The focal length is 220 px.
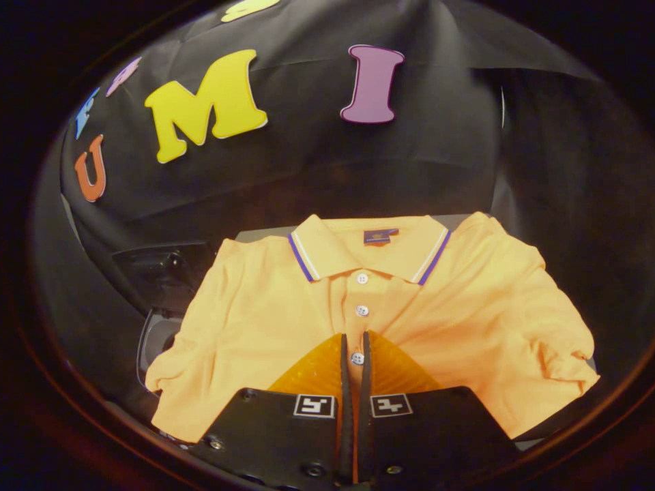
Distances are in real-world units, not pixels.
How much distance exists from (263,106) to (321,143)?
197mm

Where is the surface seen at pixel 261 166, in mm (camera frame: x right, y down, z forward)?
(-181, -237, 531)

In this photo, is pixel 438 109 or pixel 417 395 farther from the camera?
pixel 438 109

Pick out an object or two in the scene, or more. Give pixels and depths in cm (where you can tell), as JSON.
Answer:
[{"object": "grey tabletop", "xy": [259, 234]}, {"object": "shirt", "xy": [474, 307]}, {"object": "black cloth wall", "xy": [325, 171], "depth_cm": 55.4}]

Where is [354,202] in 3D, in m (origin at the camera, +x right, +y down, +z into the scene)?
(0.075, -0.142, 0.613)

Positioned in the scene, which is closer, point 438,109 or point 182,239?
point 438,109

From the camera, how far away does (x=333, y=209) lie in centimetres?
63.2

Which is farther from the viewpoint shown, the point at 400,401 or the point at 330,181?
the point at 330,181

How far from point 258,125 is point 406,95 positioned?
1.240 ft

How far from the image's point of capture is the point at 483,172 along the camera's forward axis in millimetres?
457

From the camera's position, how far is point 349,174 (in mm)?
558

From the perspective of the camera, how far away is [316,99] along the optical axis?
1.366 feet

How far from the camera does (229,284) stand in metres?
0.217

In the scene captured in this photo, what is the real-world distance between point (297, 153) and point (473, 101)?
499 mm

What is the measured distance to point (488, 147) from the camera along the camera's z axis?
409mm

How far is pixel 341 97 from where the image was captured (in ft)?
1.364

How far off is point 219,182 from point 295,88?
350mm

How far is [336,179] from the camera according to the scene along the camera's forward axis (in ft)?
1.864
